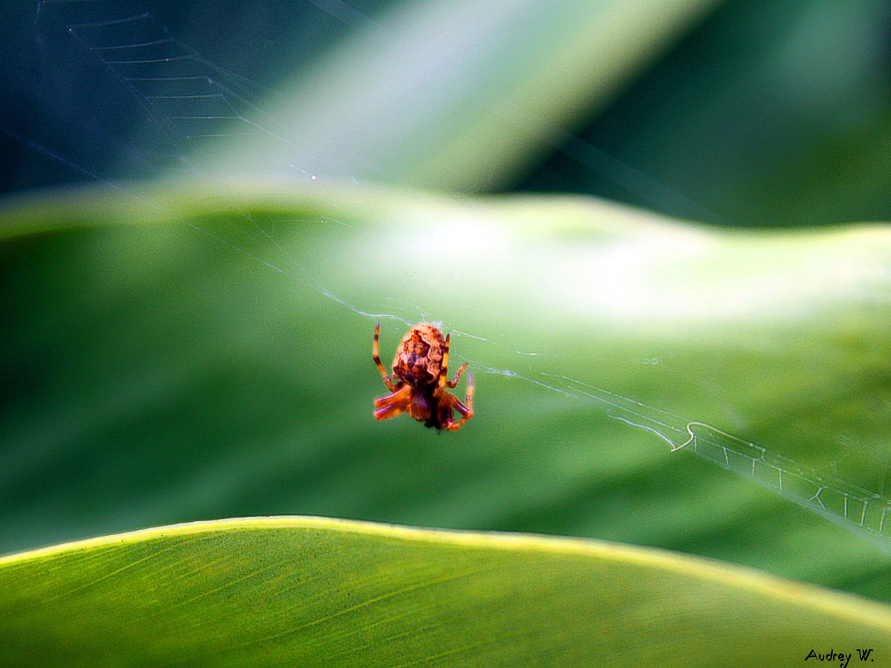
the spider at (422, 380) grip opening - 0.9 centimetres
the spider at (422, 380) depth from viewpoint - 8.5 centimetres
